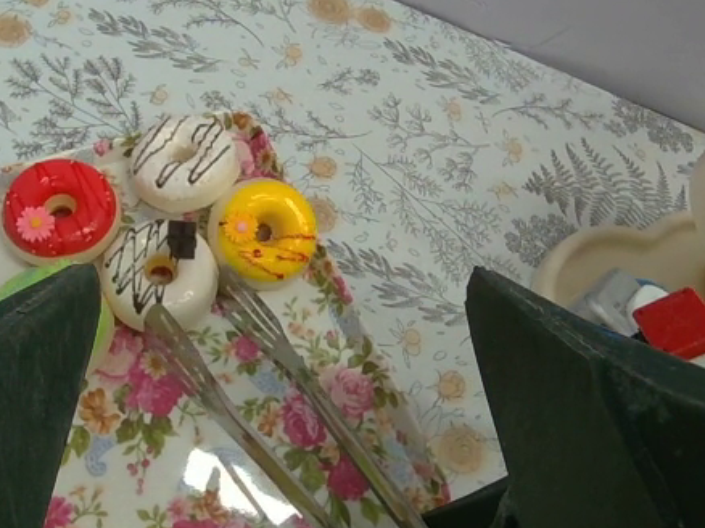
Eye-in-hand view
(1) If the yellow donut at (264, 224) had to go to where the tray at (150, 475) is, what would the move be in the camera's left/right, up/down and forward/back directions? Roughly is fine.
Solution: Left 6 centimeters, down 13 centimeters, back 5 centimeters.
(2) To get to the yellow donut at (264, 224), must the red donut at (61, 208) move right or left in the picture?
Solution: Right.
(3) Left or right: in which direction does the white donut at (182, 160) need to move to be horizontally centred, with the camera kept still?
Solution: Right.
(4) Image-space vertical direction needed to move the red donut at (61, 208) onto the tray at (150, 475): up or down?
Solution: Down.
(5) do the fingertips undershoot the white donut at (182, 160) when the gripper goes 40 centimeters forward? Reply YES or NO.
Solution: NO.
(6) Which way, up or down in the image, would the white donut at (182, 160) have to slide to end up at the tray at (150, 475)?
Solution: Down.
